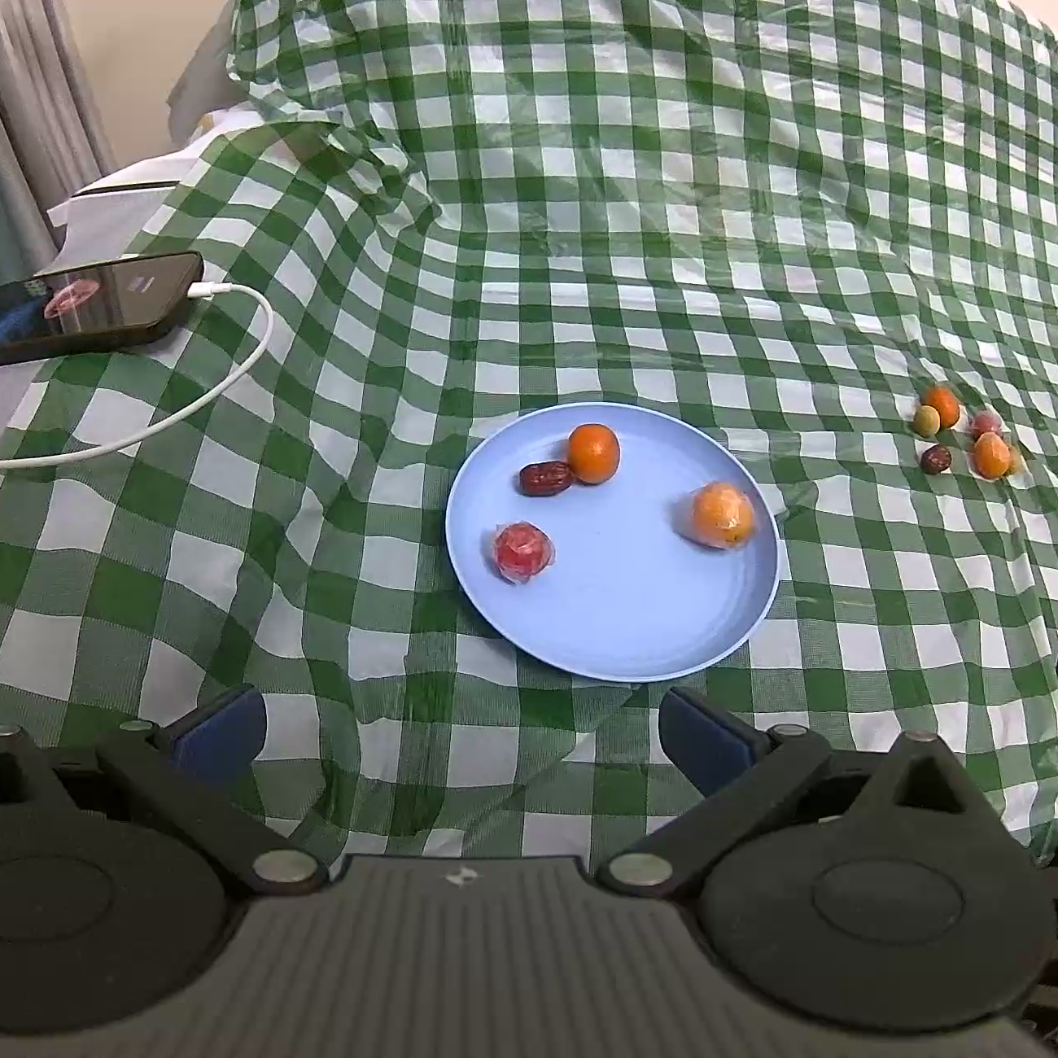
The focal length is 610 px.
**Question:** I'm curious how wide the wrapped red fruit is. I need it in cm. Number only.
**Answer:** 3.3

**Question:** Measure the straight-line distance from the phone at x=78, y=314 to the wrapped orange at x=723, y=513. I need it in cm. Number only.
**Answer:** 37.2

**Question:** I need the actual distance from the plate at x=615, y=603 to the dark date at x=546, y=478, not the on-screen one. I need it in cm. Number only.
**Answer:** 8.8

